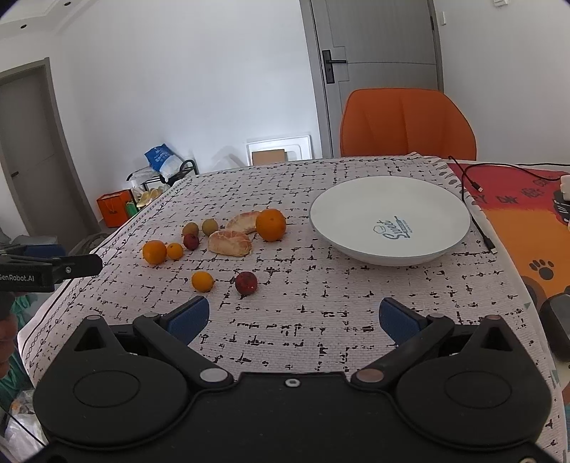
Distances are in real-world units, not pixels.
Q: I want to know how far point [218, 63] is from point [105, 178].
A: 1618 mm
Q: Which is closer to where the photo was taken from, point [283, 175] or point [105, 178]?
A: Point [283, 175]
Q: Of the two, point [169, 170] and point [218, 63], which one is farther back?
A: Point [169, 170]
